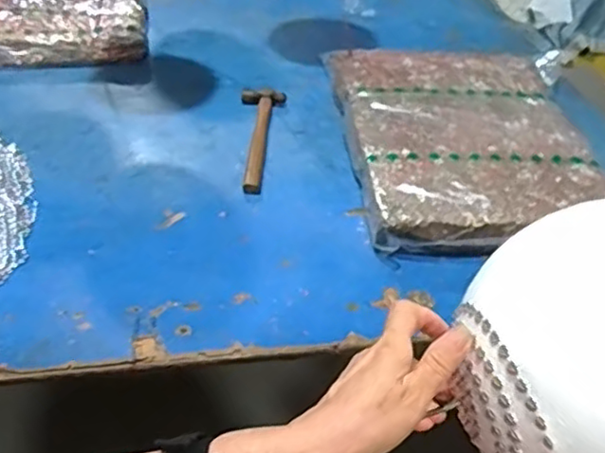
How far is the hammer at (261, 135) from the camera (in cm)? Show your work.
Edges: (258, 89), (259, 193)
Actual size parallel to the image plane ≈ 16.5 cm
Size in the image = √((259 - 258)² + (193 - 89)²) = 104 px
Focal length ≈ 630 px
Distance = focal length · actual size / size in the image = 630 · 16.5 / 104 = 100.0 cm
